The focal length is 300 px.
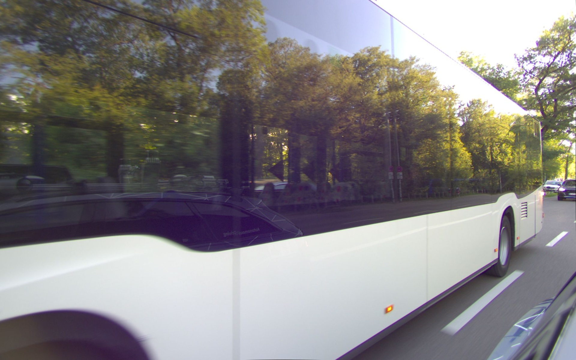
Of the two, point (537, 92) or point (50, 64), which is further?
point (537, 92)

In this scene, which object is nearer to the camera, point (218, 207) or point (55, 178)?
point (55, 178)

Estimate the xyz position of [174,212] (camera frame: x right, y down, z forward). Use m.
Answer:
(-1.34, 0.43, 3.64)

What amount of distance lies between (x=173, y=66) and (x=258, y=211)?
11.3 feet

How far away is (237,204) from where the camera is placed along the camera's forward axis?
158 inches

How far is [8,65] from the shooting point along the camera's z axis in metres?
2.54

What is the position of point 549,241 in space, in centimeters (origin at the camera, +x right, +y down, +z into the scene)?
(646, 151, 724)

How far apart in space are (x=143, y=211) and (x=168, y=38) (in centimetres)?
168

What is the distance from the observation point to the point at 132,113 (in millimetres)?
1309

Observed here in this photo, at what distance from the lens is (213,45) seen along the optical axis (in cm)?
133

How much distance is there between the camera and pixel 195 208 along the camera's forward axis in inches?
150

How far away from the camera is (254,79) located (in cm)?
144

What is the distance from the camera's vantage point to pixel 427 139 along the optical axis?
25.4 feet

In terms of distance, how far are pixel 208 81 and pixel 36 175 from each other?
2484 millimetres

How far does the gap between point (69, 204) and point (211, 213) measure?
1794mm

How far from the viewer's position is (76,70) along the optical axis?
2.77 m

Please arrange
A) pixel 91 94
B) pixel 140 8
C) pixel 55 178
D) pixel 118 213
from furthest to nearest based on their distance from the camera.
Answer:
pixel 91 94 → pixel 55 178 → pixel 118 213 → pixel 140 8

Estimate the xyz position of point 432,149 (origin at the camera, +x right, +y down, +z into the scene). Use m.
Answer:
(4.35, -0.76, 8.72)

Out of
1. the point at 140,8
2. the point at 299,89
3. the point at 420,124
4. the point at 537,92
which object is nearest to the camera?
the point at 140,8

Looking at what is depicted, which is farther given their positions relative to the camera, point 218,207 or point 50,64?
point 218,207

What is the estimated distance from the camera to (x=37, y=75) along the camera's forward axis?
271cm

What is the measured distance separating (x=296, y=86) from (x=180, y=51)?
651mm

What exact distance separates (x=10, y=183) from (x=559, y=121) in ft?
132
